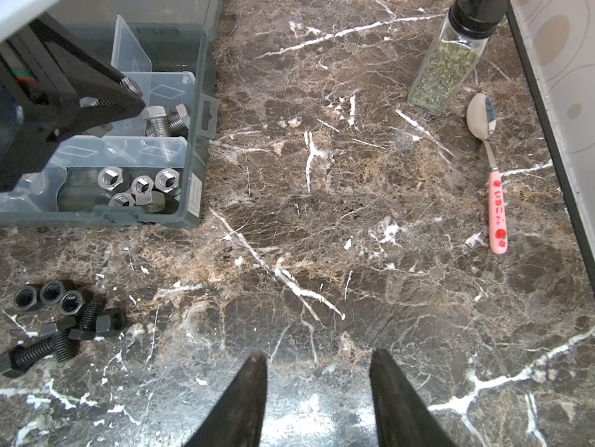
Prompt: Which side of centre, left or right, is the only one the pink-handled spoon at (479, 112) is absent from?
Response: left

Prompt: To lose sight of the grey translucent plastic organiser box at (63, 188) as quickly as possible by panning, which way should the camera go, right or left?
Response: right

